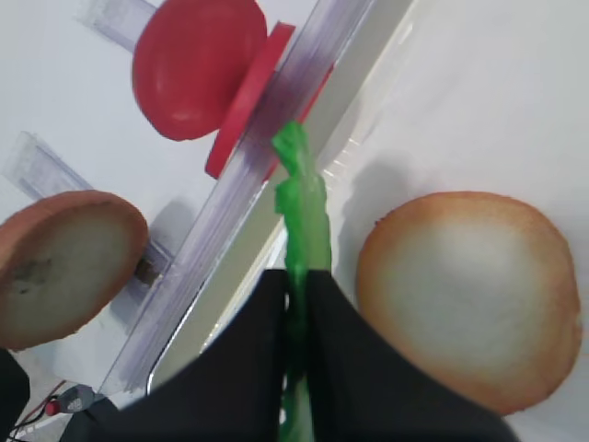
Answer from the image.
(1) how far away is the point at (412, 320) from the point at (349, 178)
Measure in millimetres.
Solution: 75 millimetres
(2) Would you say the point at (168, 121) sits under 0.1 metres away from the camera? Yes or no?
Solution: No
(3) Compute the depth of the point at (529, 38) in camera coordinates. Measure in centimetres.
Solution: 19.8 centimetres
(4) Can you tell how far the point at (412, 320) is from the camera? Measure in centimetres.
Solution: 19.7 centimetres
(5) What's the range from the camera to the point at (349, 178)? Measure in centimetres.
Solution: 22.7 centimetres
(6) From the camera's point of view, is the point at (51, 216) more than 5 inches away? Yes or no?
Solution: Yes
